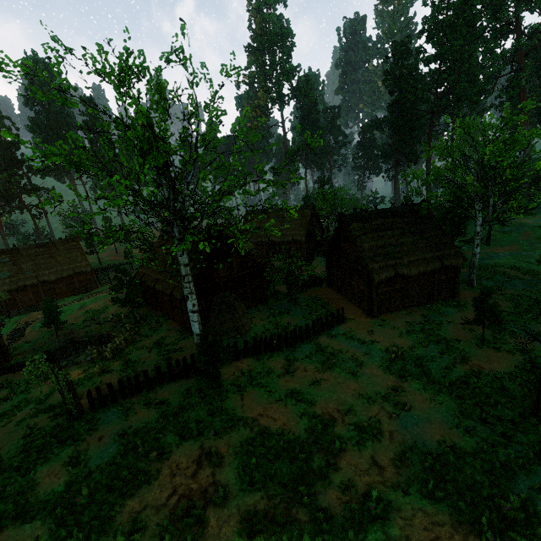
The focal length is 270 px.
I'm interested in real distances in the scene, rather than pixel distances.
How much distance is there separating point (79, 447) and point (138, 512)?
485 centimetres

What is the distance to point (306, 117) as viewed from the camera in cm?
6756

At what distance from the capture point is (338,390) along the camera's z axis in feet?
47.0

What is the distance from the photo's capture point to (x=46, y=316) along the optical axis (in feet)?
86.7

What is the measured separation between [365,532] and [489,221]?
24.1 m

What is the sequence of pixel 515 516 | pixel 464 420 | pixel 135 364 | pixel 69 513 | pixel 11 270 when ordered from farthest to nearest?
1. pixel 11 270
2. pixel 135 364
3. pixel 464 420
4. pixel 69 513
5. pixel 515 516

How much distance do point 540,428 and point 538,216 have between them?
51841 millimetres

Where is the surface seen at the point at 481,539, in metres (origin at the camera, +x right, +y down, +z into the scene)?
(5.45, 6.96, 7.00)

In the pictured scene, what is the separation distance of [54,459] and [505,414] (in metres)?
18.9

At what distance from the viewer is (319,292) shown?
28.0m

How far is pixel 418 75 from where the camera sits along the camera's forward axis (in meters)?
57.7

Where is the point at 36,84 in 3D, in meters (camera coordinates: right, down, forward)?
(-55.35, -43.94, 64.06)

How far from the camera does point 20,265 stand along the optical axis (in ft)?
119

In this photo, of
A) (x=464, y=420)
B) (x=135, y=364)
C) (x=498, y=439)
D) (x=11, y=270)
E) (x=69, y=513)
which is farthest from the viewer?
(x=11, y=270)

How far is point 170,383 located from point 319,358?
8.95m

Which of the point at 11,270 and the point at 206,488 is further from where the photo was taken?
the point at 11,270

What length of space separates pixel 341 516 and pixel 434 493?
3212 millimetres

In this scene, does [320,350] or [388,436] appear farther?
[320,350]

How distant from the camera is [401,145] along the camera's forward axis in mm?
60969

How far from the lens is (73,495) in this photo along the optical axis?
9.54m

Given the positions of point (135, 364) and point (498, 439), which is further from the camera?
point (135, 364)

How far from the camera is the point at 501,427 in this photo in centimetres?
1081

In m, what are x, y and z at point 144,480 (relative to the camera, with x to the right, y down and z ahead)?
(-4.54, 7.59, 9.77)
